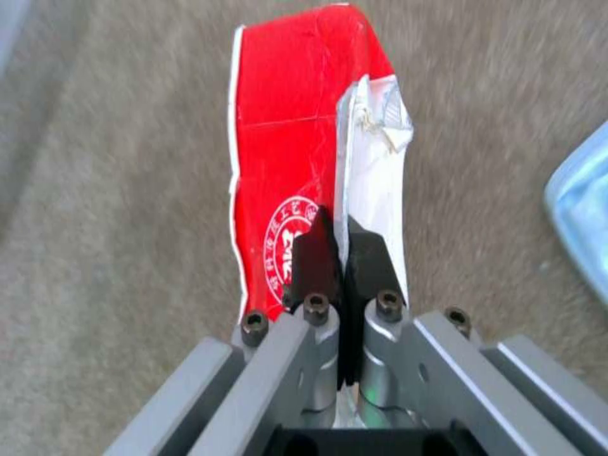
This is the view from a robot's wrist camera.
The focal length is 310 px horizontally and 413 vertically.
**If I drew a straight line from the spot at pixel (105, 130) to the light-blue mask located at (580, 209), how long would it be, in centimetres?**
42.3 cm

**If I drew a straight line from the spot at pixel (208, 233) to the spot at pixel (76, 290), how long would it be, in centimetres?**
17.2 cm

**If I drew a straight line from the spot at pixel (321, 338) to the spot at pixel (93, 116), how long would it be, in centimetres?**
37.8 cm

